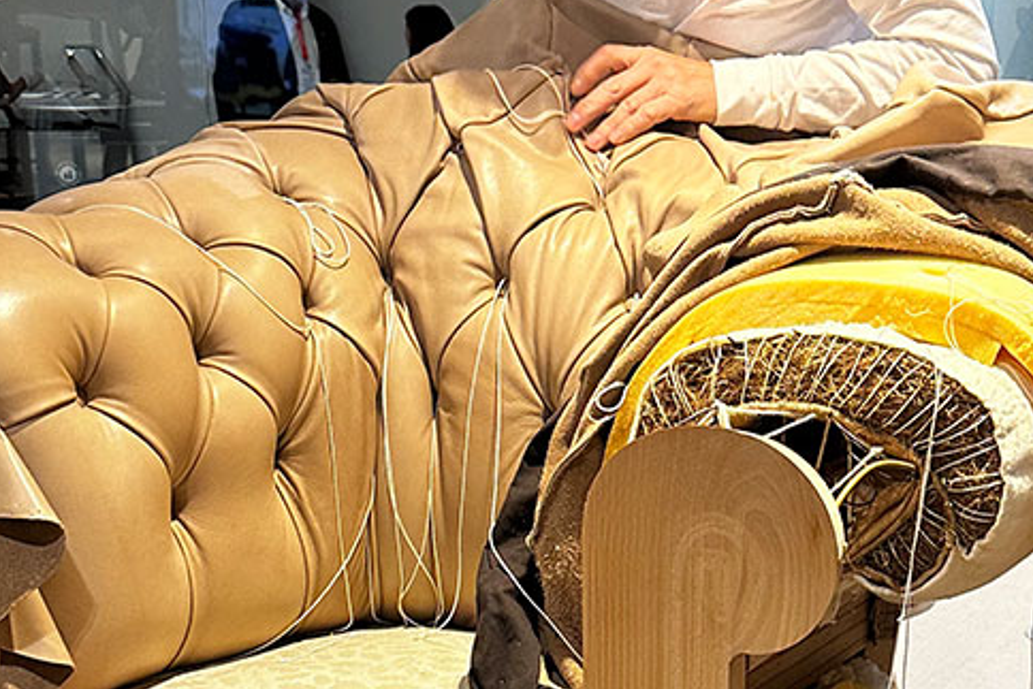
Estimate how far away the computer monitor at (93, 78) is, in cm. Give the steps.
Endpoints: (75, 44), (118, 111)
True size ~ 20.1 cm
Size in the image = sqrt((118 - 75)**2 + (111 - 44)**2) = 80 px
Focal length ~ 1870 px
Distance from the camera = focal length * true size / size in the image = 1870 * 20.1 / 80 = 469.8 cm
